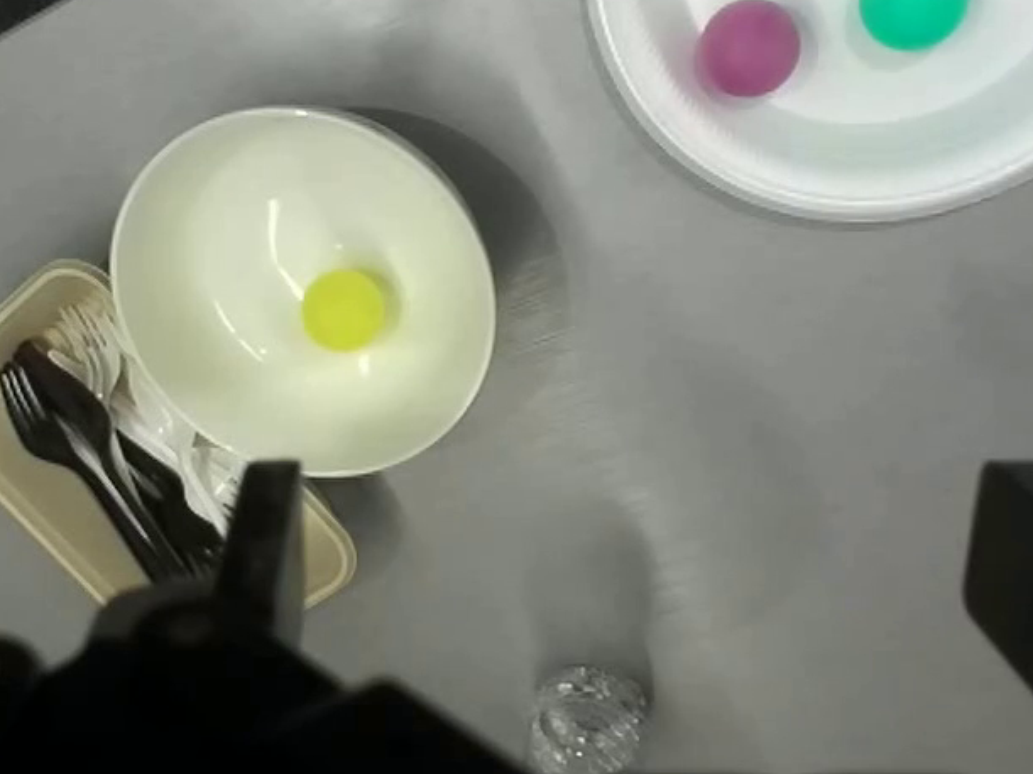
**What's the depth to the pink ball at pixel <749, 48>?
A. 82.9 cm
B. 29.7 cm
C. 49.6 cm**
C.

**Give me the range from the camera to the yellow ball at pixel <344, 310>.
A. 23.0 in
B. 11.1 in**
A.

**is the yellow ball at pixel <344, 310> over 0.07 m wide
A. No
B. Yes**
A.

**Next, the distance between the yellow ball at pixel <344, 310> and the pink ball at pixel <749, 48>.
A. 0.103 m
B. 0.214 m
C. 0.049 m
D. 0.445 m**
B.

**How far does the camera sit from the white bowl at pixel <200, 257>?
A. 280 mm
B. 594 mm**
B.

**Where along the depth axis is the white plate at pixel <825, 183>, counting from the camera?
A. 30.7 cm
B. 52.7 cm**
B.

